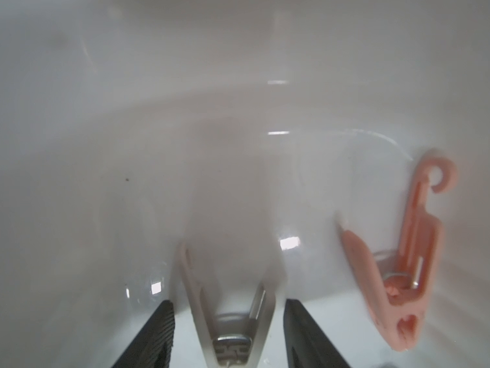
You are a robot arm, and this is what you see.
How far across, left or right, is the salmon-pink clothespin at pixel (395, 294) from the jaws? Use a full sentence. The side offset from the fingertips to the salmon-pink clothespin at pixel (395, 294) works out to 7 centimetres to the right.
